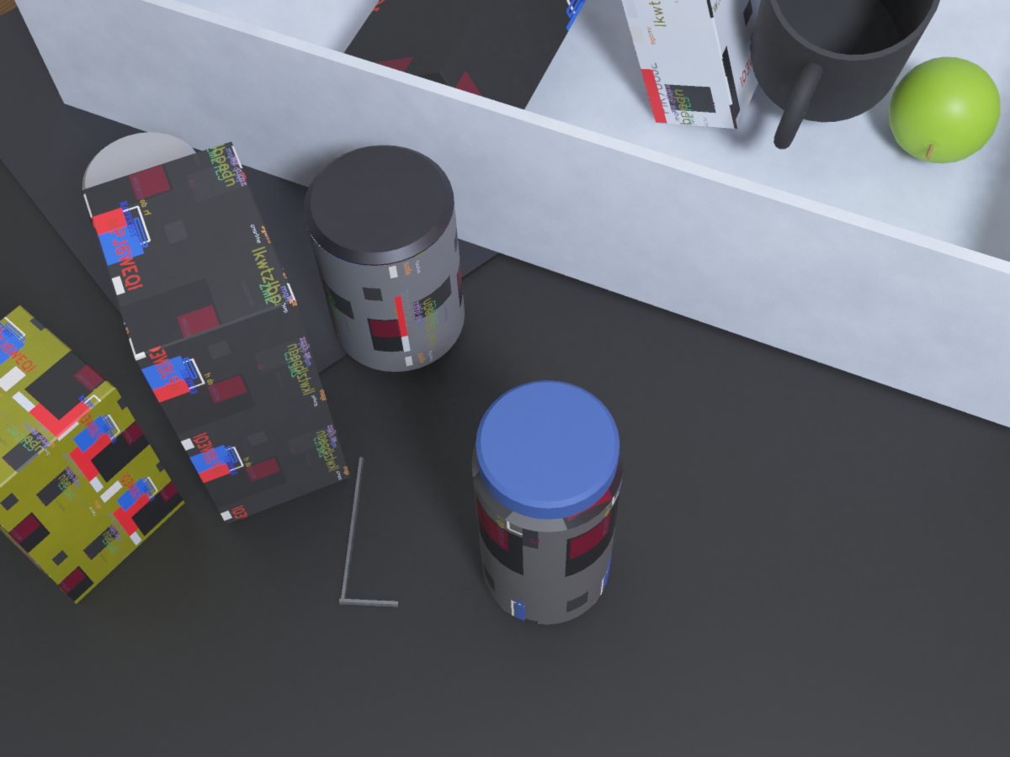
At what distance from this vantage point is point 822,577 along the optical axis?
0.62 metres

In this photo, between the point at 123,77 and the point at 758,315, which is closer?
the point at 758,315

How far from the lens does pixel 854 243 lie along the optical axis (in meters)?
0.58

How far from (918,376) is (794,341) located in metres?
0.07

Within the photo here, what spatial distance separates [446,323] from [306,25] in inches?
10.72

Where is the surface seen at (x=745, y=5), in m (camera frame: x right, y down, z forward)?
(0.139, -0.216, 0.712)

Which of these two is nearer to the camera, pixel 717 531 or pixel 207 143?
pixel 717 531

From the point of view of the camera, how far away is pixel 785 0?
72.7 centimetres

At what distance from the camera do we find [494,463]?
1.628 feet

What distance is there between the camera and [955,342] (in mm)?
614

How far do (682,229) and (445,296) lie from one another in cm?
12.6

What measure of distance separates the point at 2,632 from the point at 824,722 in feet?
1.32

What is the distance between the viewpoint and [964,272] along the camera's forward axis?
0.57 meters

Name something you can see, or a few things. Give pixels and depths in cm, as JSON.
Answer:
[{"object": "jar", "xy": [546, 499], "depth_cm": 48.8}, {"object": "can", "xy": [387, 256], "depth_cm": 58.6}]

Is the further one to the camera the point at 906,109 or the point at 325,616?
the point at 906,109

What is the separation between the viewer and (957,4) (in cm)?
80.6

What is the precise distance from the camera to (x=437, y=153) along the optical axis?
2.176 ft

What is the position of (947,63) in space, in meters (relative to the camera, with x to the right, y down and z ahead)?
(0.252, -0.179, 0.701)
